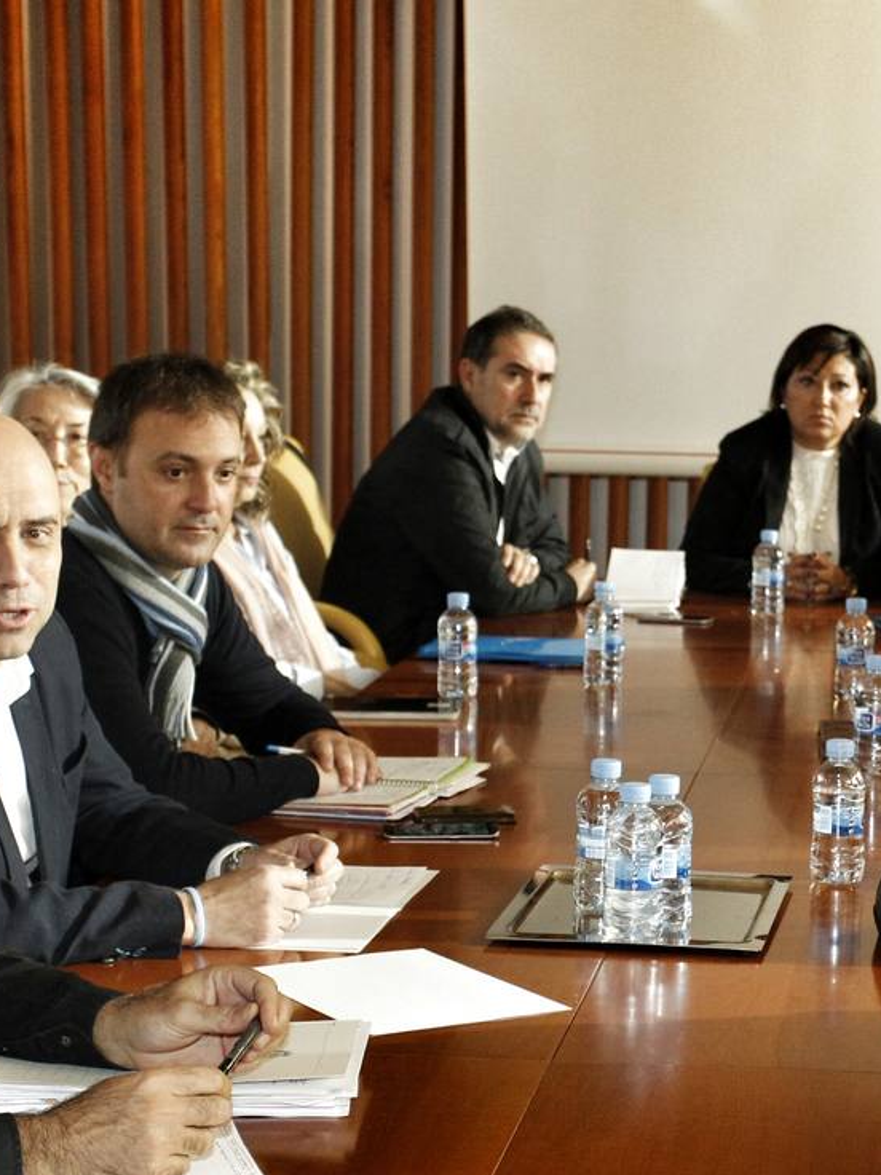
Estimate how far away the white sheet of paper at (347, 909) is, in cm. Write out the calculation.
Endpoints: (270, 947), (436, 872)
Physical size ≈ 21.4 cm
Size in the image = √((436 − 270)² + (947 − 872)²) = 182 px
Focal length ≈ 2250 px
Distance from the camera = focal length × physical size / size in the image = 2250 × 21.4 / 182 = 264.6 cm
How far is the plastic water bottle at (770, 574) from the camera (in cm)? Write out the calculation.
Endpoints: (770, 528), (766, 617)
Physical size ≈ 23.1 cm
Size in the image = √((770 − 766)² + (617 − 528)²) = 89 px
Distance from the camera = focal length × physical size / size in the image = 2250 × 23.1 / 89 = 584.0 cm
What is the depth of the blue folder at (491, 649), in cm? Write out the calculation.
Endpoints: (421, 648), (583, 653)
Physical size ≈ 35.2 cm
Size in the image = √((583 − 421)² + (653 − 648)²) = 162 px
Distance from the camera = focal length × physical size / size in the image = 2250 × 35.2 / 162 = 488.9 cm
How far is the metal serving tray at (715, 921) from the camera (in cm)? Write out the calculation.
Endpoints: (507, 904), (781, 917)
Physical size ≈ 32.4 cm
Size in the image = √((781 − 507)² + (917 − 904)²) = 274 px
Distance from the camera = focal length × physical size / size in the image = 2250 × 32.4 / 274 = 266.1 cm
